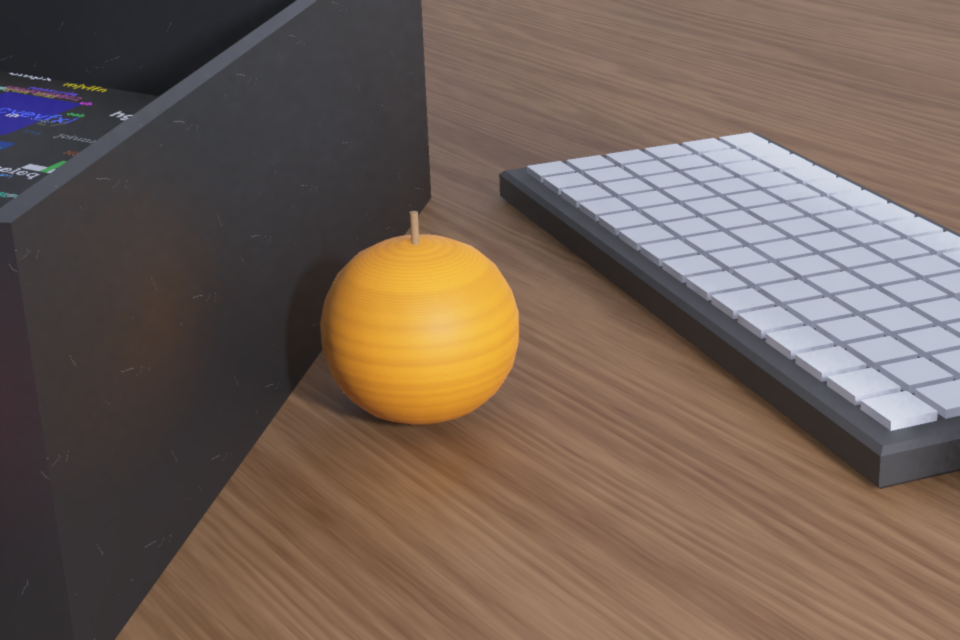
Q1. farther from camera: the point at [957, 414] or the keyboard at pixel [780, 285]?
1. the keyboard at pixel [780, 285] 2. the point at [957, 414]
A1. 1

Q2. farther from camera: the point at [405, 162] or the point at [825, 551]?
1. the point at [405, 162] 2. the point at [825, 551]
A2. 1

Q3. farther from camera: the point at [412, 186] or the point at [671, 88]?
1. the point at [671, 88] 2. the point at [412, 186]
A3. 1

Q4. farther from camera: the point at [392, 62] or the point at [474, 318]?
1. the point at [392, 62] 2. the point at [474, 318]
A4. 1

